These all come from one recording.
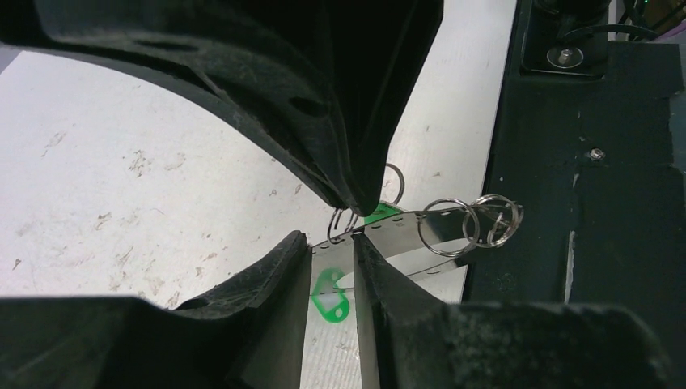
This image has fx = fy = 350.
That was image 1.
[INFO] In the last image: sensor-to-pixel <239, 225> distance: 31.9 centimeters.
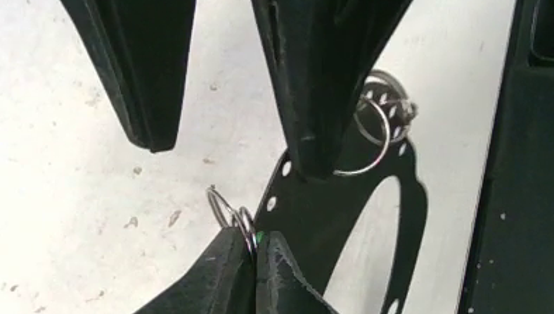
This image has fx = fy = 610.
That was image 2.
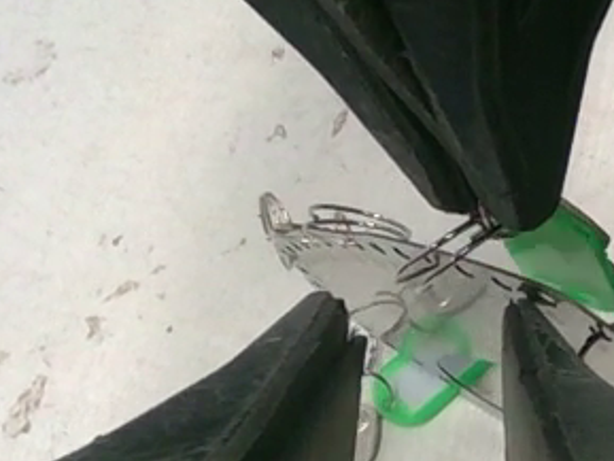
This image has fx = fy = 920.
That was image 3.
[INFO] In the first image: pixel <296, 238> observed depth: 13.2 centimeters.
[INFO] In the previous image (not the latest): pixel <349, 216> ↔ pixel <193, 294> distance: 23.5 centimeters.
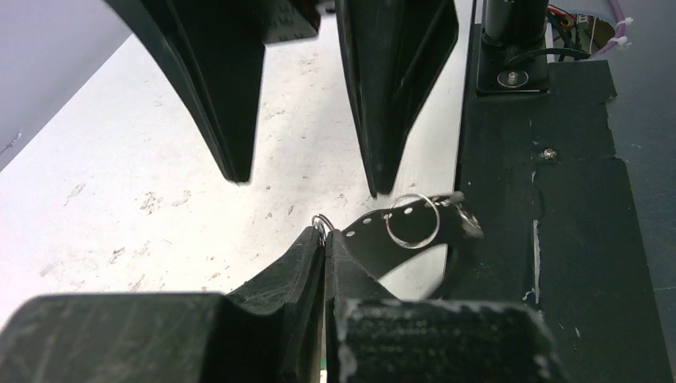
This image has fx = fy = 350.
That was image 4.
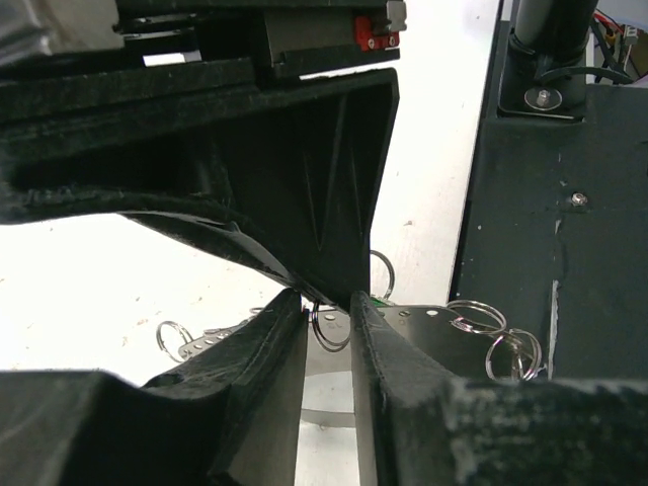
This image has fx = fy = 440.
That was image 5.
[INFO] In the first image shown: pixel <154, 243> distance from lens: 32.9 centimeters.
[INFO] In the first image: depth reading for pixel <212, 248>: 31.4 centimeters.
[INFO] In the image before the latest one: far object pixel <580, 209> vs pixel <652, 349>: Pixel <580, 209>.
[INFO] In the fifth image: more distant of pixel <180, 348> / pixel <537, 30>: Pixel <537, 30>.
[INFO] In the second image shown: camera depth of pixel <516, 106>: 36.2 centimeters.
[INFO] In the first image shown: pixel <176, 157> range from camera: 37.4 centimeters.
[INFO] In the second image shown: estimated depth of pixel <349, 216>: 32.6 centimeters.
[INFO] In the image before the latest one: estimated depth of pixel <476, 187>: 31.5 centimeters.
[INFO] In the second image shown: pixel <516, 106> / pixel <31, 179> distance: 29.6 centimeters.
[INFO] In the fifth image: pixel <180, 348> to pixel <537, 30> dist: 38.4 centimeters.
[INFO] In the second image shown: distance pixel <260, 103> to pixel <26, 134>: 15.5 centimeters.
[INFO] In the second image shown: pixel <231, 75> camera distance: 40.9 centimeters.
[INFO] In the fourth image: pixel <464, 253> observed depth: 28.4 centimeters.
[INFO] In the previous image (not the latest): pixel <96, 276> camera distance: 37.5 centimeters.
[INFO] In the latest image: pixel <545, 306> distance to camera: 28.0 centimeters.
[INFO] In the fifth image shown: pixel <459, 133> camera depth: 37.3 centimeters.
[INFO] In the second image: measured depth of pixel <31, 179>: 37.0 centimeters.
